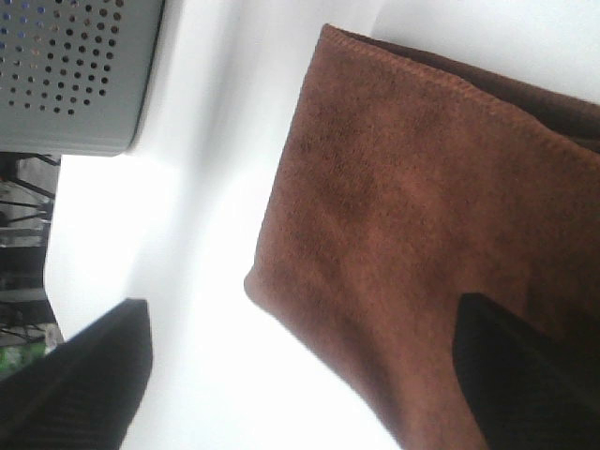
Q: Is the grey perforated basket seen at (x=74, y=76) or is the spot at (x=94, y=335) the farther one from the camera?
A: the grey perforated basket seen at (x=74, y=76)
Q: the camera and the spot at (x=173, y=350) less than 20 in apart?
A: yes
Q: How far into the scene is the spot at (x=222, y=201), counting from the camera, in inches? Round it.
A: 12 in
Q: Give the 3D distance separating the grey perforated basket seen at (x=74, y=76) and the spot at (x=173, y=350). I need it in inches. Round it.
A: 8 in
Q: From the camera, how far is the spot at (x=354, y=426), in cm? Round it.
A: 20 cm
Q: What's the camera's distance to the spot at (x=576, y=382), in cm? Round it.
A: 8 cm
